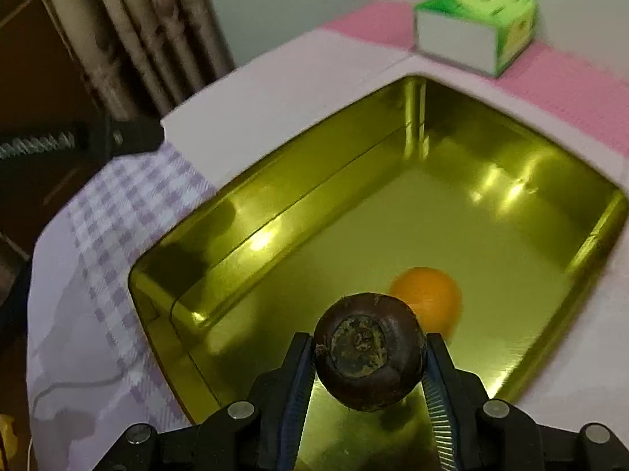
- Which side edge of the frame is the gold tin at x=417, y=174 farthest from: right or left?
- Left
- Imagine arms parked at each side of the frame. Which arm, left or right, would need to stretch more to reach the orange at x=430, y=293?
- Left
